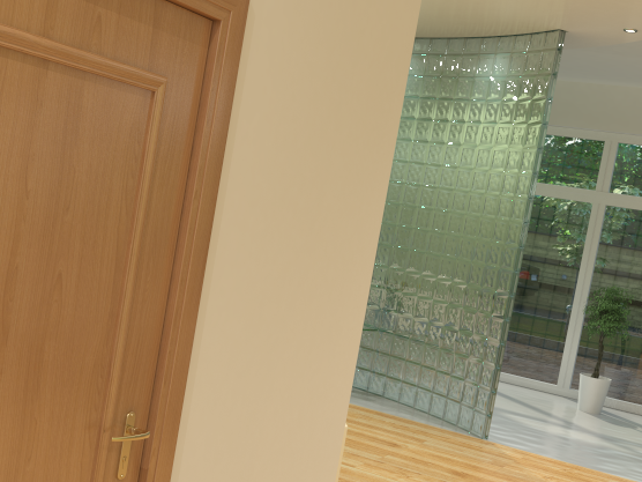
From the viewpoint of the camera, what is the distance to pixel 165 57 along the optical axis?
216 centimetres

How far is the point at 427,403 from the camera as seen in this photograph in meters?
9.18

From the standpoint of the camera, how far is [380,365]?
31.7 feet

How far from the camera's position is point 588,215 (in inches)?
464

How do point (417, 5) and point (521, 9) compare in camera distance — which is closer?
point (417, 5)

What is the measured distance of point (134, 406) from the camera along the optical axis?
7.43 feet

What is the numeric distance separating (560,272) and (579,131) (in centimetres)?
160

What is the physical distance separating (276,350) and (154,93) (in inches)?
37.0

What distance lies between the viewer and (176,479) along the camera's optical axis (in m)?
2.46

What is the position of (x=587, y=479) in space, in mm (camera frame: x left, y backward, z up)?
(-1968, -7707, -1768)

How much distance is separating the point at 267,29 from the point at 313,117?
356 millimetres

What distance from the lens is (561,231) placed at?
11.9 metres

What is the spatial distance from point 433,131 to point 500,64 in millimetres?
886

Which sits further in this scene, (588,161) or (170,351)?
(588,161)

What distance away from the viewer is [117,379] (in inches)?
85.6

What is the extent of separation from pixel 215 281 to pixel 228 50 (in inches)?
21.6

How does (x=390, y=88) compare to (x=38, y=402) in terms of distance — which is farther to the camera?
(x=390, y=88)

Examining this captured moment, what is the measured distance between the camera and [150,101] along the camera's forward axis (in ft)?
7.00

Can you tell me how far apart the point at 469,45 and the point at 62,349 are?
306 inches

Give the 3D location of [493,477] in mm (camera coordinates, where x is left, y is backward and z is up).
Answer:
(-1199, -7189, -1651)

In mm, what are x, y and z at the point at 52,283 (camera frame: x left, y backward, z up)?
(519, -1948, -82)

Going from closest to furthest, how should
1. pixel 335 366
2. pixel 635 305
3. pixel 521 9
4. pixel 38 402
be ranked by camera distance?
pixel 38 402 < pixel 335 366 < pixel 521 9 < pixel 635 305

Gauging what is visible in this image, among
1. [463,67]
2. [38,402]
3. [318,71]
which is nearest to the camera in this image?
[38,402]
